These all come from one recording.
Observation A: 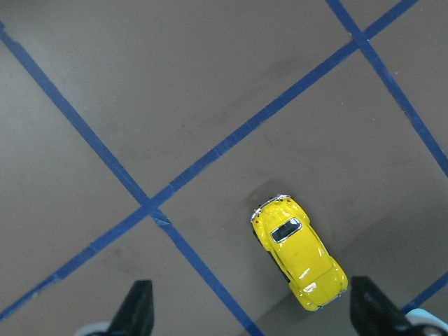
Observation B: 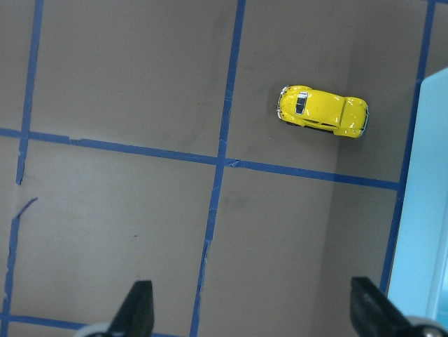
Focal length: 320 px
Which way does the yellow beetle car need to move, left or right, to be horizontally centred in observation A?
left
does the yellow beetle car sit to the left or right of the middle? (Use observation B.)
right
